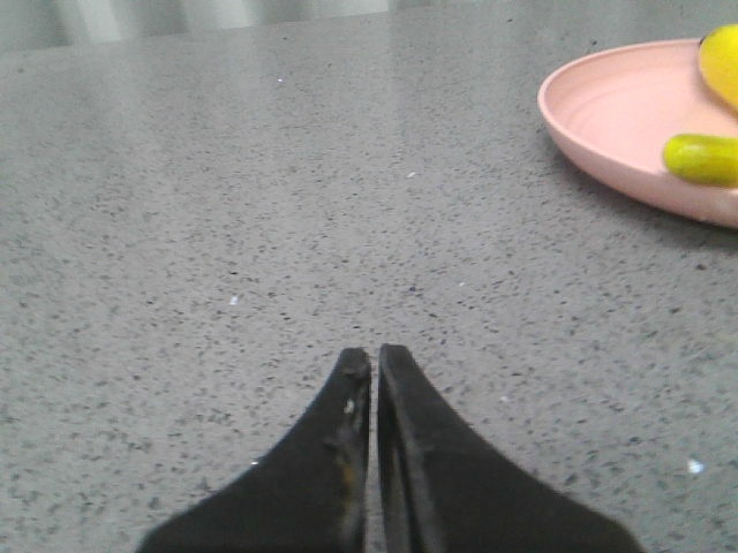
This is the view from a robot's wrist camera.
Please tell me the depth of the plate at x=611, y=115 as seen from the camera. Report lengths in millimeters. 307
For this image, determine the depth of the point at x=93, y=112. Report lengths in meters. 0.415
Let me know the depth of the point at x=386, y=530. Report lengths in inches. 3.7
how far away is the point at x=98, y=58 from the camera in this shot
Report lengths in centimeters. 55.1
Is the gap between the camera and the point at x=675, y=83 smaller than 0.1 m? Nope
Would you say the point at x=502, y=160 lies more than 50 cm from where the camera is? Nope
